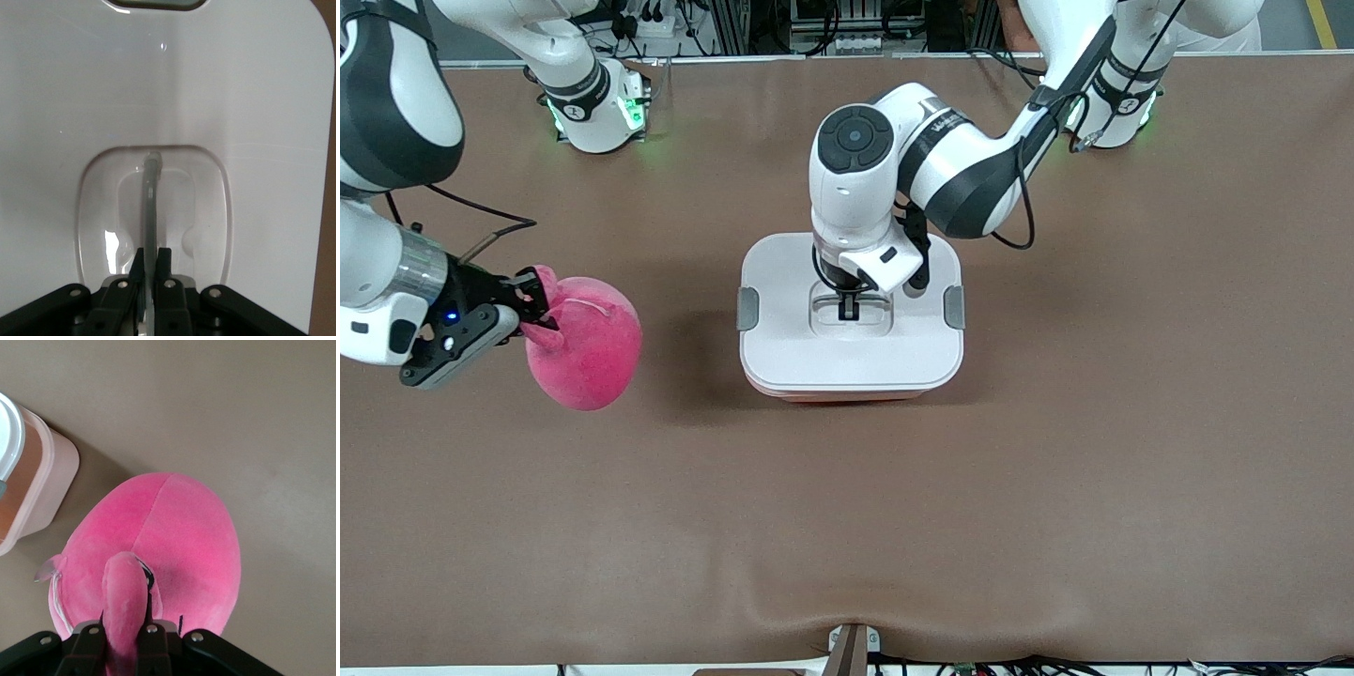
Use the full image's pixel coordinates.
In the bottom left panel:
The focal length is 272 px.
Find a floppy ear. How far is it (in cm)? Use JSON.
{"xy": [124, 585], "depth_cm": 12.8}
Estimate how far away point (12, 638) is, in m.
0.592
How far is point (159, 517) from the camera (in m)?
0.193
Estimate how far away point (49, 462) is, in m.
0.378
